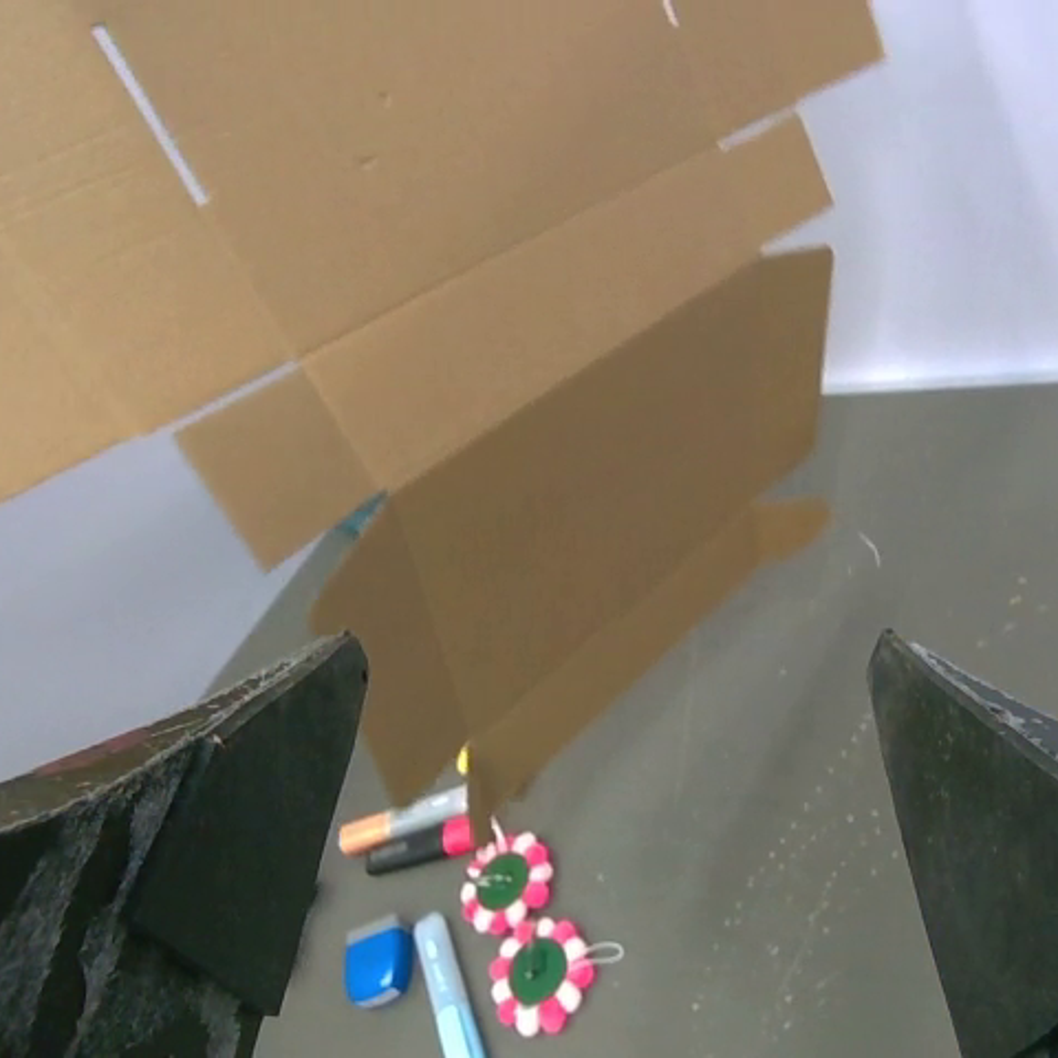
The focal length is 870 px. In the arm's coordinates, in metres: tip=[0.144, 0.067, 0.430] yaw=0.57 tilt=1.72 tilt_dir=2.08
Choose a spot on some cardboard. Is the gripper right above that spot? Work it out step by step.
Cardboard: at (472, 214)
Spot straight below the gripper: below the picture
Gap right in the picture ≈ -0.059 m
Gap up in the picture ≈ 0.235 m
Picture right, in the arm's axes = (cos(yaw), sin(yaw)) = (cos(0.57), sin(0.57)) = (0.842, 0.540)
Picture up, in the arm's axes = (-sin(yaw), cos(yaw)) = (-0.540, 0.842)
Move = gap right × picture right + gap up × picture up = -0.059 × (0.842, 0.540) + 0.235 × (-0.540, 0.842) = (-0.177, 0.166) m
New position = tip + move = (0.144, 0.067) + (-0.177, 0.166) = (-0.033, 0.233) m
Distance to move = √((-0.177)² + 0.166²) = 0.243 m
Lined up (within 0.02 m)? 0.243 ≥ 0.02, so no
